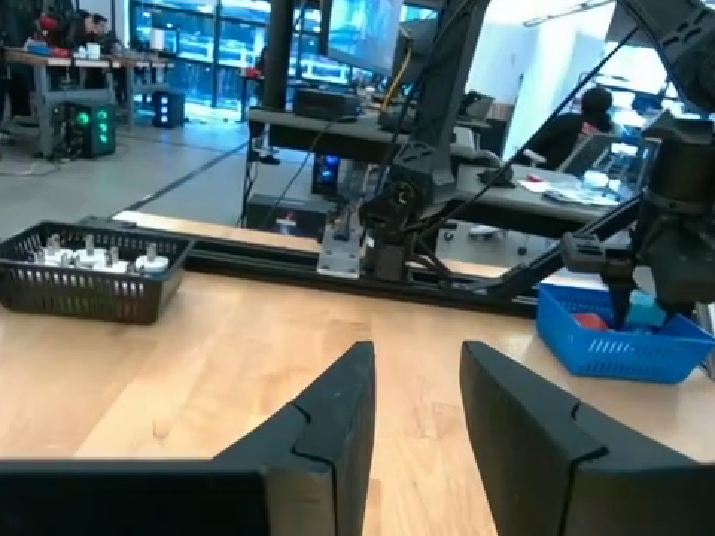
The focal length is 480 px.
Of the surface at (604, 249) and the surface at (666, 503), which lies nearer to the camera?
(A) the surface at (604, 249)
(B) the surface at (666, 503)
(B)
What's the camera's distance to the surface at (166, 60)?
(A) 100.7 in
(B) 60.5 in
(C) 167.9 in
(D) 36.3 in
(C)
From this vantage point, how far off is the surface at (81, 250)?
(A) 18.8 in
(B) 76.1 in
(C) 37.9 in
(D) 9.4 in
(A)
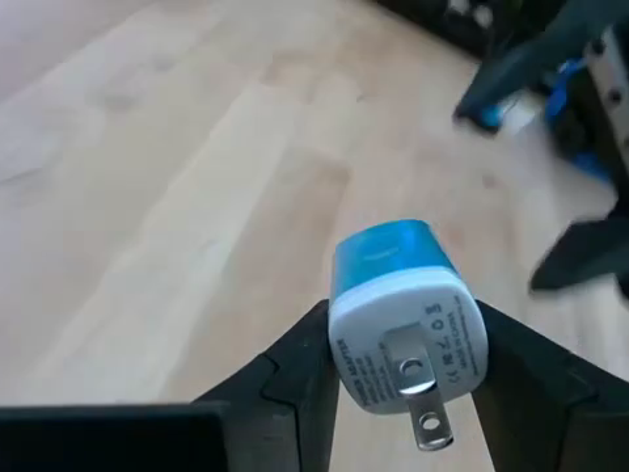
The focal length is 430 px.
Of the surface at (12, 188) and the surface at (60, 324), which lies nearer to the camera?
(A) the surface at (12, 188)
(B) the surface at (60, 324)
(B)
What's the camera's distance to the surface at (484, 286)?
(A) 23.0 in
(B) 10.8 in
(B)
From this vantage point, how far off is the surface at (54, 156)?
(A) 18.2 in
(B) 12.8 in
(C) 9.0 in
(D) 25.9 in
(C)
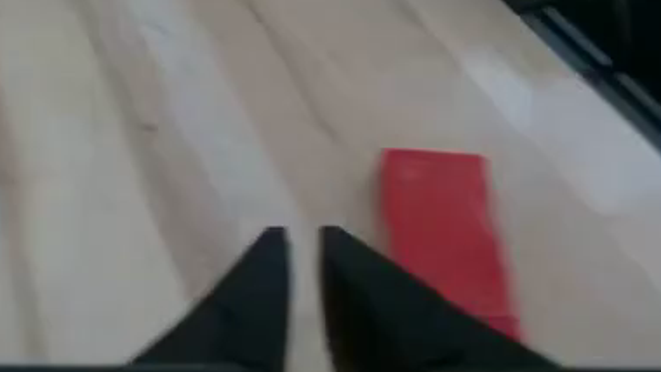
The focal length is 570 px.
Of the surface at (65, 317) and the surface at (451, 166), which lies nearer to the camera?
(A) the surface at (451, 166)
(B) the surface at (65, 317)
(B)
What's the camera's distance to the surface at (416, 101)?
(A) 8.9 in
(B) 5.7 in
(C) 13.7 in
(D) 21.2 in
(A)
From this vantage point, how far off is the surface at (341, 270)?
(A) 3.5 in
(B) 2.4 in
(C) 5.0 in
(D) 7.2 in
(A)
